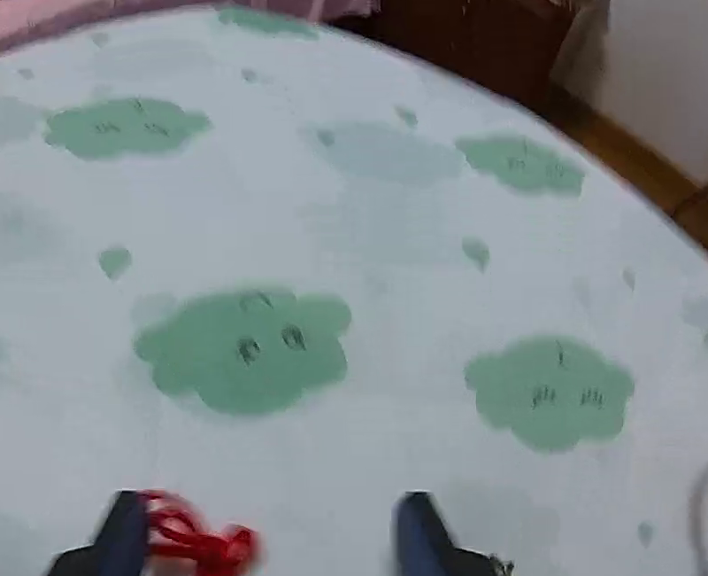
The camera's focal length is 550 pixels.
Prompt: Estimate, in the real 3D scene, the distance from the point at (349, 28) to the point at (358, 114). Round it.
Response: 137cm

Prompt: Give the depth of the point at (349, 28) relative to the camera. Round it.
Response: 145cm

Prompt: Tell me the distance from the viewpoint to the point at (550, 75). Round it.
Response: 129cm

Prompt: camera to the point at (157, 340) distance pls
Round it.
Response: 16cm

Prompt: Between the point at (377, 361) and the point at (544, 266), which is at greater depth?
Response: the point at (544, 266)

